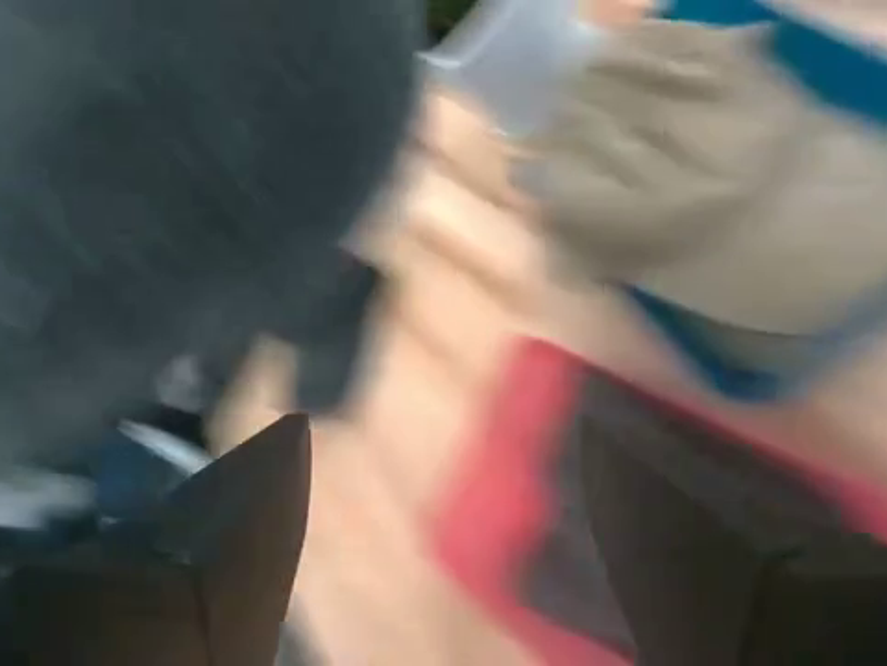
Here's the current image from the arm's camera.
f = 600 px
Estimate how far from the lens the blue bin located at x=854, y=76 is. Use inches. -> Approx. 13.4 inches.
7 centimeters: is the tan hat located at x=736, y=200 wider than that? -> Yes.
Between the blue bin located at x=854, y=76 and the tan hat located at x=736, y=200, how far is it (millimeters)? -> Approx. 104 millimeters.
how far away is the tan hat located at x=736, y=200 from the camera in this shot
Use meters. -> Approx. 0.331 meters.
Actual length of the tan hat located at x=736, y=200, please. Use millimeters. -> Approx. 203 millimeters.
